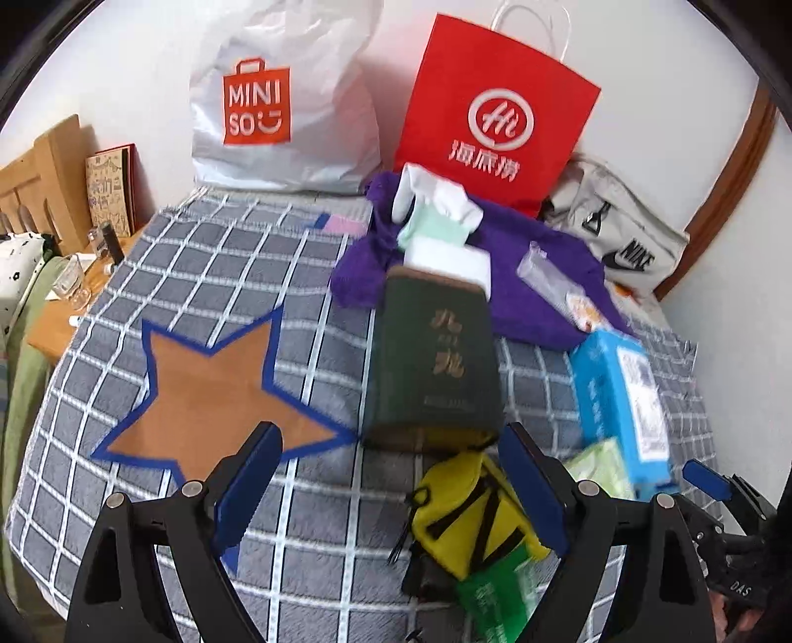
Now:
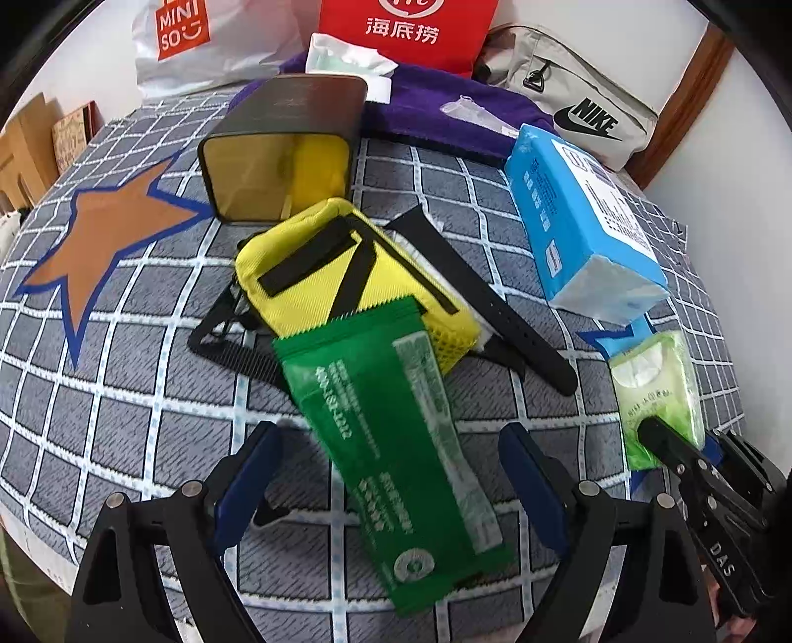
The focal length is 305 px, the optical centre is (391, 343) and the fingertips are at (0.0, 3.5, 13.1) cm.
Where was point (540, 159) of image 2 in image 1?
[607, 376]
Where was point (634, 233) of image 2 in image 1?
[659, 441]
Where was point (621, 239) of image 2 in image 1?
[649, 457]
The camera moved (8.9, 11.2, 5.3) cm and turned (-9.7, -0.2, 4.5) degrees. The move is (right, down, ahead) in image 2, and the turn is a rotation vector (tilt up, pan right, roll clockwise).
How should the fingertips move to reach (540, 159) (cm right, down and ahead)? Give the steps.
In image 1: (607, 376)
Lens distortion: too large to triangulate
Estimated depth ≈ 17.2 cm
Right of the camera ≈ 10.9 cm
Down from the camera ≈ -13.5 cm
From the fingertips = (right, down, depth) − fingertips = (10.9, -13.5, 17.2) − (0.0, 3.5, 13.1) = (10.9, -17.0, 4.1) cm
Between the fingers? no
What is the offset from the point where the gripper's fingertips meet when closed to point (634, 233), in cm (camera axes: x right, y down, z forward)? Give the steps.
In image 1: (659, 441)
Lens distortion: too large to triangulate
Estimated depth ≈ 14.7 cm
Right of the camera ≈ 16.6 cm
Down from the camera ≈ -7.5 cm
From the fingertips = (right, down, depth) − fingertips = (16.6, -7.5, 14.7) − (0.0, 3.5, 13.1) = (16.6, -11.0, 1.6) cm
Between the fingers? no
